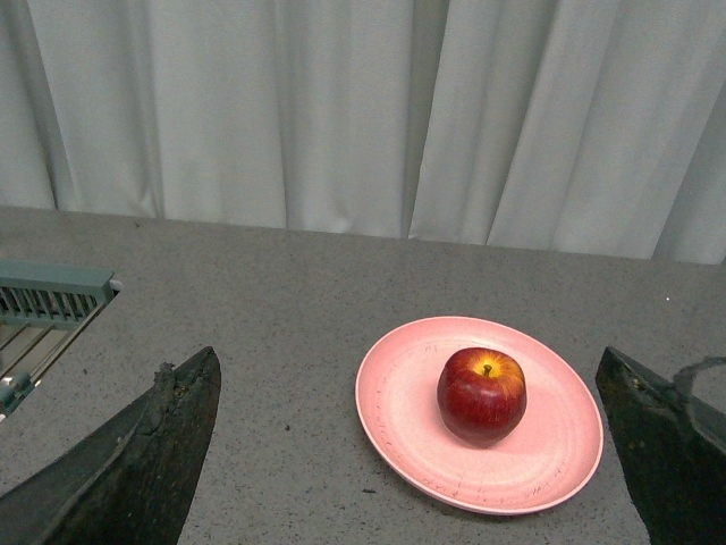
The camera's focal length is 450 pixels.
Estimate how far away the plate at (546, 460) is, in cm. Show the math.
True size ~ 22.3 cm
Edges: (364, 358), (592, 472)
Size in pixels = sqrt((592 - 364)**2 + (472 - 358)**2) = 255 px
Distance from the camera = focal length * true size / size in pixels = 450 * 22.3 / 255 = 39.4 cm
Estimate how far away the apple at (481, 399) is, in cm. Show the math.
True size ~ 8.4 cm
Edges: (481, 348), (481, 445)
Size in pixels = 445 - 348 = 97 px
Distance from the camera = focal length * true size / size in pixels = 450 * 8.4 / 97 = 39.0 cm
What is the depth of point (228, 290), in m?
0.599
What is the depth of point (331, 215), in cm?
73.3
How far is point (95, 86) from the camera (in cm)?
64.6
